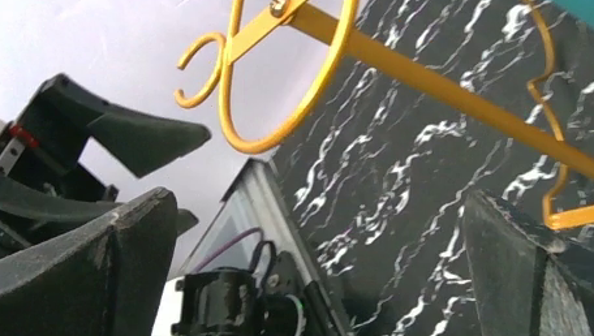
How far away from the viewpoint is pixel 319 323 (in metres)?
0.646

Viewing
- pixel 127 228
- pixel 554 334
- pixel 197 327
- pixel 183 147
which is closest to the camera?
pixel 554 334

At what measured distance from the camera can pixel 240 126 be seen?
85.6 cm

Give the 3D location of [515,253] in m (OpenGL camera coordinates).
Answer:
(0.041, -0.016, -0.103)

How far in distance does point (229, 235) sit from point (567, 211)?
0.559 meters

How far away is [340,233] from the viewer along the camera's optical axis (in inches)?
26.44

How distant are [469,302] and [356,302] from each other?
0.152m

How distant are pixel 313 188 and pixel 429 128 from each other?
20.3cm

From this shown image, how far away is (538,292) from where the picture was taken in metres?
0.091

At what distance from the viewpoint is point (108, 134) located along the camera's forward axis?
0.438 metres

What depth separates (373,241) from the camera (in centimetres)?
62.1

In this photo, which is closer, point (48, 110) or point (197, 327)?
point (48, 110)

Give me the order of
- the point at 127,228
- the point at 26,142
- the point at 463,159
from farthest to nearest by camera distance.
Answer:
1. the point at 463,159
2. the point at 26,142
3. the point at 127,228

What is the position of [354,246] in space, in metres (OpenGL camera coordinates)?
(0.067, -0.089, -0.643)

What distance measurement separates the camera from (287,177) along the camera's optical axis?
0.808 metres

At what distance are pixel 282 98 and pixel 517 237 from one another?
0.758 meters

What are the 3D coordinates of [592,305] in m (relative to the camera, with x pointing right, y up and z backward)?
(0.039, -0.018, -0.072)

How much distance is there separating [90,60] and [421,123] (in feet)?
1.401

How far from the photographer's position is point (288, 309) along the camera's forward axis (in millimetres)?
651

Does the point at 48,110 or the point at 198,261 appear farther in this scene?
the point at 198,261

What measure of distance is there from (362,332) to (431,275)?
0.108 m

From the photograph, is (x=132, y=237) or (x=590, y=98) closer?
(x=132, y=237)

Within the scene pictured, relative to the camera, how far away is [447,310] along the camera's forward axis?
1.676ft
